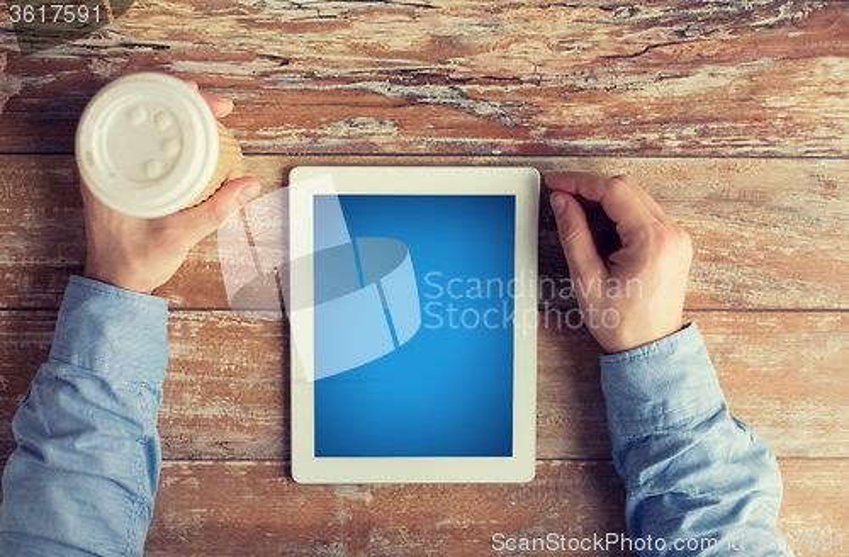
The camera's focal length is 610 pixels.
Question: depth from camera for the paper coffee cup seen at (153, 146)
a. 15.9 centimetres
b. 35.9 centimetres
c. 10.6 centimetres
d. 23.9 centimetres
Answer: b

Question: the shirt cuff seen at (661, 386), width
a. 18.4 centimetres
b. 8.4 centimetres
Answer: b

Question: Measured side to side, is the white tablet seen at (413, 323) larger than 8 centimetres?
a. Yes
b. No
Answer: a

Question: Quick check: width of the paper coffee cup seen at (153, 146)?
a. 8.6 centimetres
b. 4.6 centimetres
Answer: a

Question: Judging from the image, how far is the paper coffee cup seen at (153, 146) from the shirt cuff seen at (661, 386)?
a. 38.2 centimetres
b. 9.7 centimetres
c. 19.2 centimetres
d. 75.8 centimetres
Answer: a

